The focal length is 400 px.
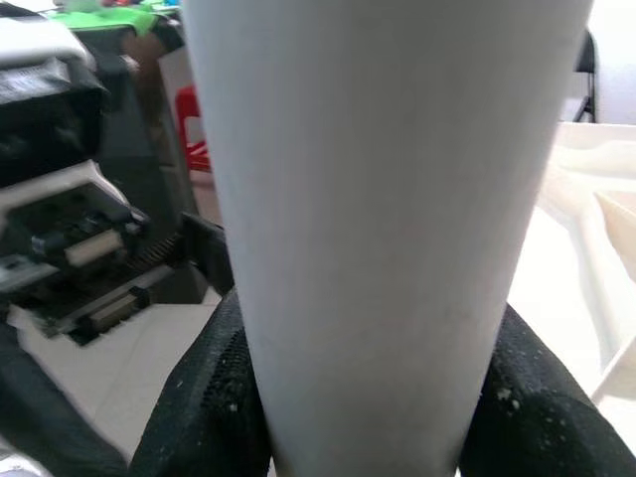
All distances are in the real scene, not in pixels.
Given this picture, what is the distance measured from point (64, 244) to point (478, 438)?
6.02 inches

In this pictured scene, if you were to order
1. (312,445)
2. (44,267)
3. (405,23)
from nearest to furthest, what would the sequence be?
(405,23) < (312,445) < (44,267)

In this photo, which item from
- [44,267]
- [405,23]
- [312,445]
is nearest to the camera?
[405,23]

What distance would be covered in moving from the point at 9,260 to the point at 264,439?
135 mm

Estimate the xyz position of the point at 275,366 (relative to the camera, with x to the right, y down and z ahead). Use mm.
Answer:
(-6, 18, 55)

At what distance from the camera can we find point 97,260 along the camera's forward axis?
164 millimetres

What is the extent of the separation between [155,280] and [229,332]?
127mm

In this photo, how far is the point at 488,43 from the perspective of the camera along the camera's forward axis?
3.5 centimetres

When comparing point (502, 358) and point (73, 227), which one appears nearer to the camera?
point (502, 358)

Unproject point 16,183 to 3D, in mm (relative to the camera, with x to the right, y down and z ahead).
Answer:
(-109, -18, 145)

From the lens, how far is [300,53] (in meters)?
0.036

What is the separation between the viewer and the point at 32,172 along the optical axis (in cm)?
14.8

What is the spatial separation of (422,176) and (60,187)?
0.538 feet

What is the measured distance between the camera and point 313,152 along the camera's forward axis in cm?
4.0

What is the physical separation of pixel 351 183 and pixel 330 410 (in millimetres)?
33

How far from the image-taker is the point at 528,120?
1.59 inches

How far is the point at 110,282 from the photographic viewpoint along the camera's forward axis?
16.8 cm

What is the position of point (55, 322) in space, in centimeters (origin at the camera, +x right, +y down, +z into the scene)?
(-10.2, 3.4, 15.5)

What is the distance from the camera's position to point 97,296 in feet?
0.539

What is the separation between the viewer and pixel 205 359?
0.210 feet

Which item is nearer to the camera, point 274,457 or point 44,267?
point 274,457

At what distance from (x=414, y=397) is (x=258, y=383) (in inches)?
0.91

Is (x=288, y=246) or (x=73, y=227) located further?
(x=73, y=227)
